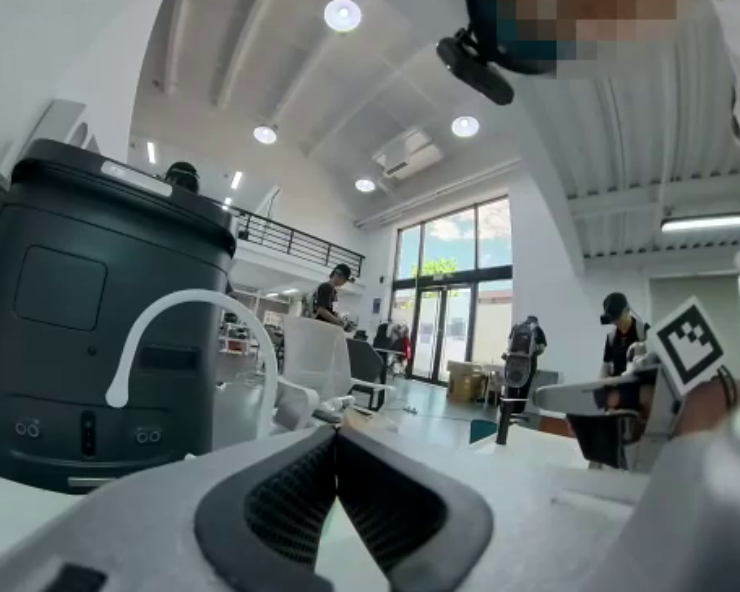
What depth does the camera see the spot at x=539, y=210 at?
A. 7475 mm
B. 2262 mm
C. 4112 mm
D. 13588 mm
C
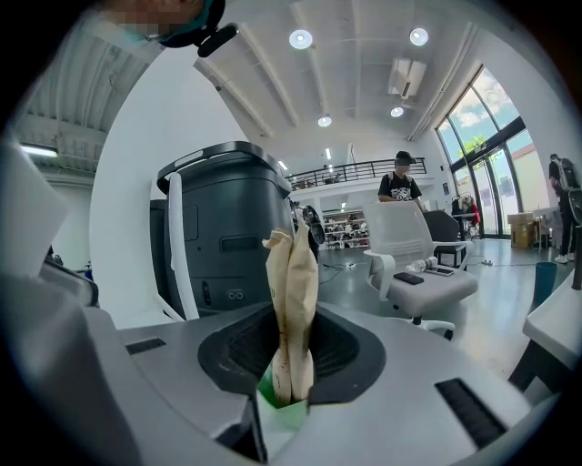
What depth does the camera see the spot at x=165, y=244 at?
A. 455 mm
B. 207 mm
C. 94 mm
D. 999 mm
A
